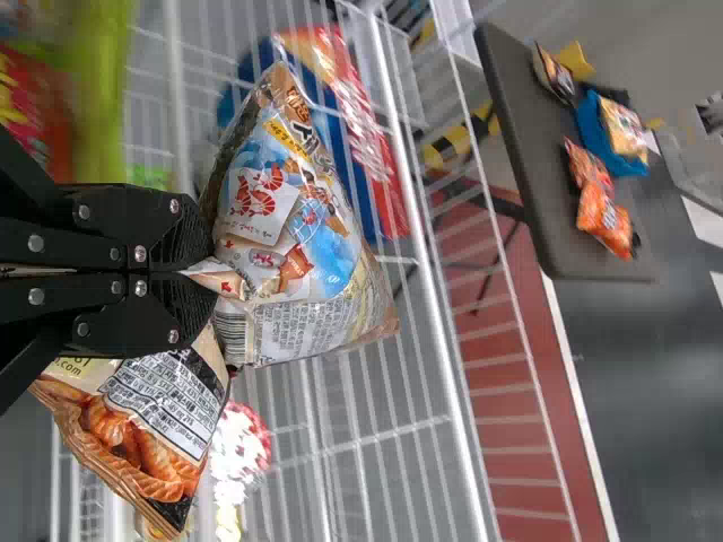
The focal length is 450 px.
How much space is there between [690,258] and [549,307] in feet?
10.59

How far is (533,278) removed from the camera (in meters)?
2.49

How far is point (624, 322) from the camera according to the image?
310.7 cm

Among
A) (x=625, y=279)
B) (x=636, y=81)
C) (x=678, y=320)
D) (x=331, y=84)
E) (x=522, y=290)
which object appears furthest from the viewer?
(x=678, y=320)

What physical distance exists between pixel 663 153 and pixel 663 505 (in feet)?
13.71

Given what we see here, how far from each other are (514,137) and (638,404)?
99.00 inches

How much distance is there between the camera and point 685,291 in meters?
4.17

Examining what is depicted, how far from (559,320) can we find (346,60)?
2.39 meters

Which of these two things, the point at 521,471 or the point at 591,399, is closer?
the point at 521,471

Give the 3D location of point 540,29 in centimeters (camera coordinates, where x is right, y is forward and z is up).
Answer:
(63.1, 160.1, 86.8)

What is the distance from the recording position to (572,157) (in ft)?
4.12

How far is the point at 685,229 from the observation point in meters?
4.84

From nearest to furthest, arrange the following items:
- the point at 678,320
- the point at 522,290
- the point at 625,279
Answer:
the point at 625,279 < the point at 522,290 < the point at 678,320

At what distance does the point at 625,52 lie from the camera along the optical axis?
5.138 ft

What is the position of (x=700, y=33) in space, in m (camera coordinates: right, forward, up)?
(1.138, 1.506, 0.803)

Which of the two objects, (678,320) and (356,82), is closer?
(356,82)

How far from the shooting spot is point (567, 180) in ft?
4.13

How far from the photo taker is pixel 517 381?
6.943ft

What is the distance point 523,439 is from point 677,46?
1672 millimetres

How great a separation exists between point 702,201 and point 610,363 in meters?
4.19

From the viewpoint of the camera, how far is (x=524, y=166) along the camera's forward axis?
112.4 centimetres

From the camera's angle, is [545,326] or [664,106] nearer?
[664,106]

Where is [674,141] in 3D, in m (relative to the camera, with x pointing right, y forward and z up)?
(3.621, 5.178, 1.494)
